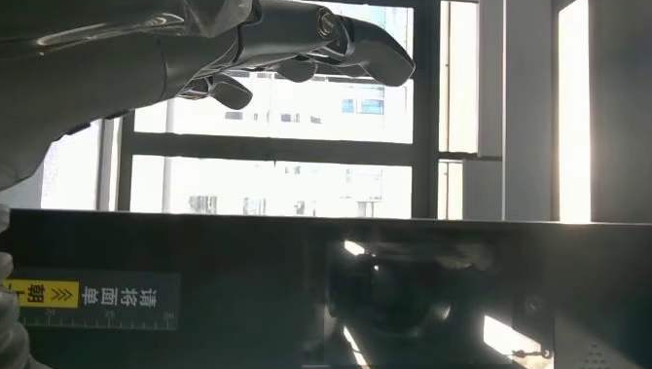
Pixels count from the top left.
1. i need the depth for the spot at pixel [442, 323]
Answer in a sentence.
It's about 362 mm away.
2. How much greater is the camera distance to the spot at pixel [423, 129] than to the spot at pixel [186, 292]? Answer in a sentence.
The spot at pixel [423, 129] sits 2090 mm further back.
3. How far do you reckon the spot at pixel [207, 172] is from the spot at pixel [45, 356]? Tell me briefly.
Roughly 2025 mm.
4. Depth reading at the spot at pixel [45, 356]? Tell me briefly.
About 328 mm from the camera.
5. In three-dimensional space, how far apart are the spot at pixel [186, 292] and the spot at pixel [423, 129]? Tell me briefly.
Around 2231 mm.
6. What's the spatial distance between the spot at pixel [531, 326] and the spot at pixel [442, 323]? Answer in a sentence.
That's roughly 79 mm.
